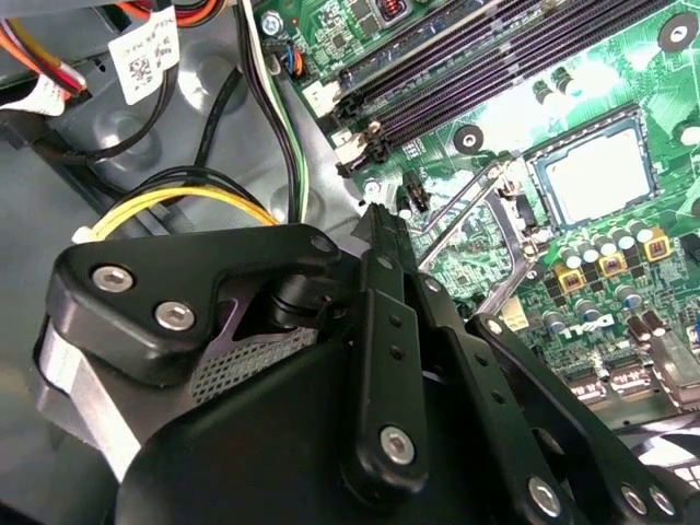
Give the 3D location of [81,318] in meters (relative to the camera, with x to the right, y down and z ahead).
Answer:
(-0.042, 0.009, 0.068)

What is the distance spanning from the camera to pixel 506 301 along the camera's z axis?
0.214 m

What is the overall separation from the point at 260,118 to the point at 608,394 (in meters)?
0.234

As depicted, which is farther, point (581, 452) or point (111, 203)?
point (111, 203)

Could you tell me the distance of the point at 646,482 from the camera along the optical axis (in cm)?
8.0

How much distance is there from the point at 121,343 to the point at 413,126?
133mm

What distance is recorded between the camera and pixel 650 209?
183 mm

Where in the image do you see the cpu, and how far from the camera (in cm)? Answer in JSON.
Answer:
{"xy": [596, 176], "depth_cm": 17.0}

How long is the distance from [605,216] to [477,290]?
6.5cm

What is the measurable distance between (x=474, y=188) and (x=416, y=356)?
11.7cm

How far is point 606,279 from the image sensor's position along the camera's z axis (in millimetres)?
205

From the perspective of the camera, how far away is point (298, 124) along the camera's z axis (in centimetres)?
18.0

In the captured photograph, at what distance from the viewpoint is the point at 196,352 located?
7.1 centimetres

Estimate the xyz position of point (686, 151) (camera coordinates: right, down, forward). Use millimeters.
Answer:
(133, -43, 168)

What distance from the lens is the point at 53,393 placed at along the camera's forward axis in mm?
78

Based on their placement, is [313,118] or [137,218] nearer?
[313,118]

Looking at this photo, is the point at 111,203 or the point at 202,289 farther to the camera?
the point at 111,203

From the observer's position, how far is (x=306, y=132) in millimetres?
182
